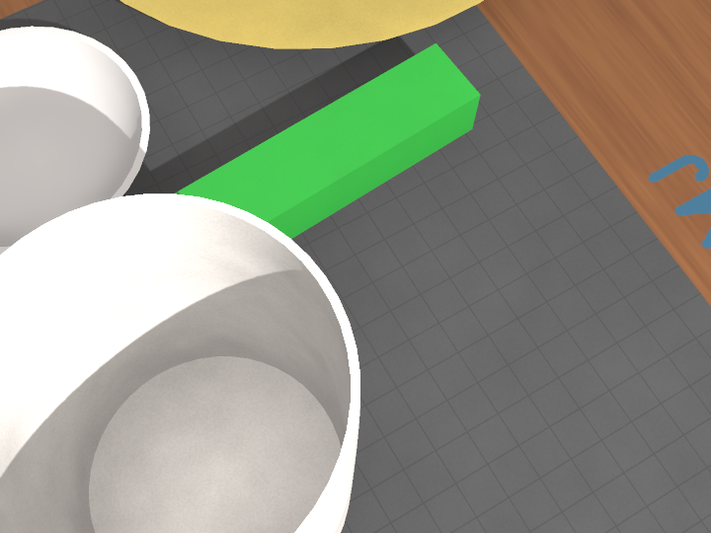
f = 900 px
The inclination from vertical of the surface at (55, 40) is 30°.
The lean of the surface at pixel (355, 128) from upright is 90°.
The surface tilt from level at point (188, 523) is 0°.
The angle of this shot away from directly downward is 23°.
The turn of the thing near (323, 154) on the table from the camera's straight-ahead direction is 55°.
